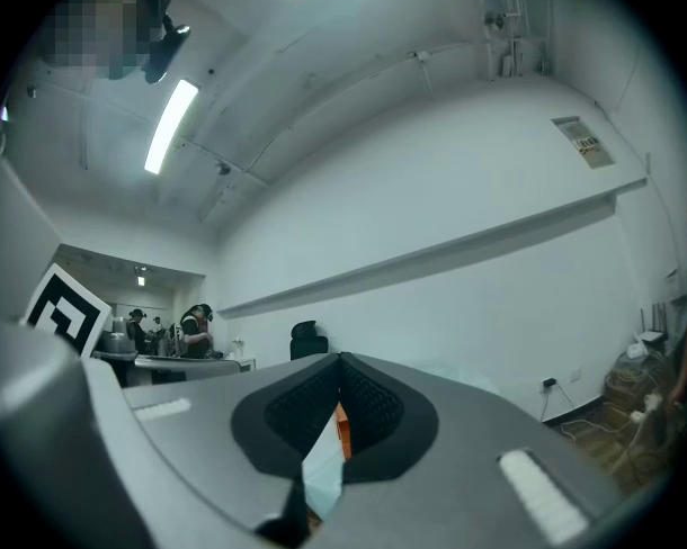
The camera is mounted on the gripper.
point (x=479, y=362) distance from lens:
0.87 metres
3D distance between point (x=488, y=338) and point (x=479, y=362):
0.17 metres
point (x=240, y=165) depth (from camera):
1.81 metres
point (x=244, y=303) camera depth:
2.04 metres
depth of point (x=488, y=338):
0.87 metres
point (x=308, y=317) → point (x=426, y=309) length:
1.09 metres
